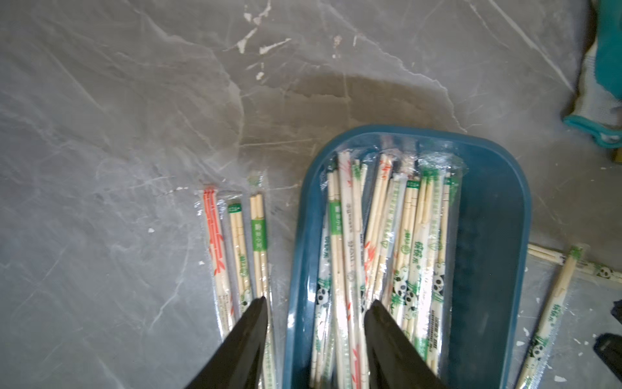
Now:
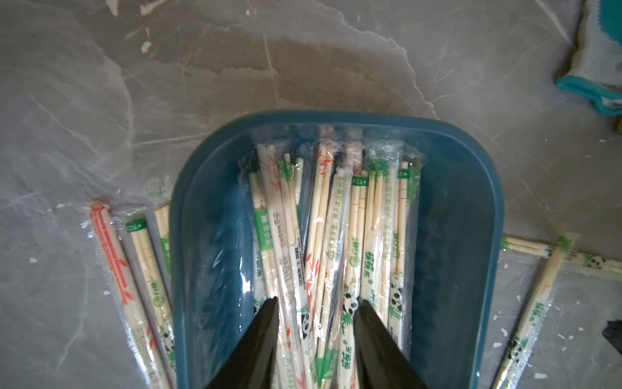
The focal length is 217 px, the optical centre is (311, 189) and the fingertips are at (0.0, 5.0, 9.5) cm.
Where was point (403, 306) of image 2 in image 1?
[444, 291]
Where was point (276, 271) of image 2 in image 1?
[342, 252]
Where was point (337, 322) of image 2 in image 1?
[386, 302]
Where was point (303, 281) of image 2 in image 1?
[363, 263]
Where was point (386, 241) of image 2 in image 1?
[433, 233]
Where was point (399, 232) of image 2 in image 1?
[442, 228]
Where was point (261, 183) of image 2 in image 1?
[338, 181]
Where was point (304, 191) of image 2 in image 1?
[366, 190]
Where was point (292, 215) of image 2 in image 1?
[359, 207]
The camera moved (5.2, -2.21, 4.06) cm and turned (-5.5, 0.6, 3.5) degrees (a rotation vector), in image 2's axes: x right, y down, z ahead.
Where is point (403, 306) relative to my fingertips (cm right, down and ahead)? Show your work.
Match in image 1: (444, 291)
Lens distortion: small
Without the rotation = (444, 291) rotated by (5.5, -0.6, -3.5) degrees = (441, 258)
Shift in y = 258 - 306 = -48 px
Pixels from centre = 258 - 189 = 69 px
Depth = (focal length × move down - pixels from centre × move ahead) / shift = (217 × (-2.21) - 69 × 4.06) / (-48) = (-479.57 - 280.14) / (-48) = -759.71 / (-48) = 15.8 cm
Right of the camera ≈ 6.7 cm
Down from the camera ≈ 7.9 cm
Offset = (right, down, depth) - fingertips = (6.7, 7.9, 15.8) - (0.0, 5.0, 9.5) = (6.7, 2.9, 6.3) cm
Would closing now pinch that exact spot? no
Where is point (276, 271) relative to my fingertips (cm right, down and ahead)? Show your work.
Match in image 1: (342, 252)
Lens distortion: small
Without the rotation = (342, 252) rotated by (5.5, -0.6, -3.5) degrees = (342, 228)
Shift in x = 342 - 276 = 66 px
Pixels from centre = 342 - 311 = 31 px
Depth = (focal length × move right - pixels from centre × move ahead) / shift = (217 × 5.2 - 31 × 4.06) / 66 = (1128.4 - 125.86) / 66 = 1002.54 / 66 = 15.2 cm
Right of the camera ≈ -2.5 cm
Down from the camera ≈ 5.4 cm
Offset = (right, down, depth) - fingertips = (-2.5, 5.4, 15.2) - (0.0, 5.0, 9.5) = (-2.5, 0.4, 5.7) cm
Would closing now pinch that exact spot? no
